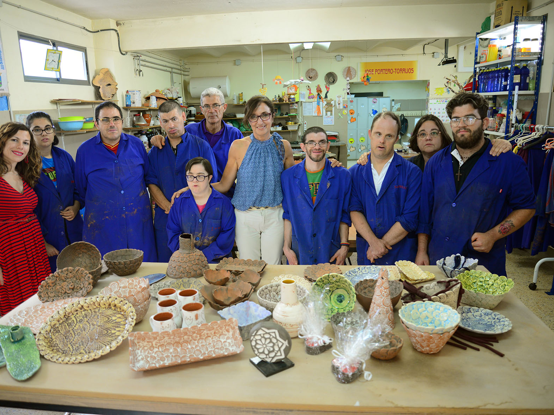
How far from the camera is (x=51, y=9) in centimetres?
526

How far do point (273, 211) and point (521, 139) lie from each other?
10.6 ft

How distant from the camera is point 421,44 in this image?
33.3 ft

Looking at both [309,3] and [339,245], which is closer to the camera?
[339,245]

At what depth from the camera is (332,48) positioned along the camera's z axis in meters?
10.2

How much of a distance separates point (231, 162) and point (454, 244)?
5.48 ft

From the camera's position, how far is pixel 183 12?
20.3 feet

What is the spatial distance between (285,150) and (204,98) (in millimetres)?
1003

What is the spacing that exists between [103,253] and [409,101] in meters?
10.9

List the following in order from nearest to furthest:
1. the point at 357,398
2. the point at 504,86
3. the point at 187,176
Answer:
the point at 357,398 → the point at 187,176 → the point at 504,86

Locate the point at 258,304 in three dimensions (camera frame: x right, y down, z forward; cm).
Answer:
(-8, 43, 166)

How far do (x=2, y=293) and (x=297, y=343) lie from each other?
225cm

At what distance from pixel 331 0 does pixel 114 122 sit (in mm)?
4462

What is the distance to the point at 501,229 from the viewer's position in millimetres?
2402

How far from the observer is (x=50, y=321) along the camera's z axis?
4.88 ft

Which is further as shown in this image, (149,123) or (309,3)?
(149,123)

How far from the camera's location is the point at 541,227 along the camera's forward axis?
4130 mm

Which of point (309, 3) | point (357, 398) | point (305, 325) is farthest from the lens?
point (309, 3)

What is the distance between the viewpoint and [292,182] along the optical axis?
8.85ft

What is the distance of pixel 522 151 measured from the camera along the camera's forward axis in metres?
4.25

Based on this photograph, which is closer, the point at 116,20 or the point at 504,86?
the point at 504,86

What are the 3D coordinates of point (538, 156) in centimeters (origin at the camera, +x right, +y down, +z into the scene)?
(281, -55, 415)

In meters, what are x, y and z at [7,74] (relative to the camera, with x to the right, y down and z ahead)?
(-3.25, -1.60, 4.40)
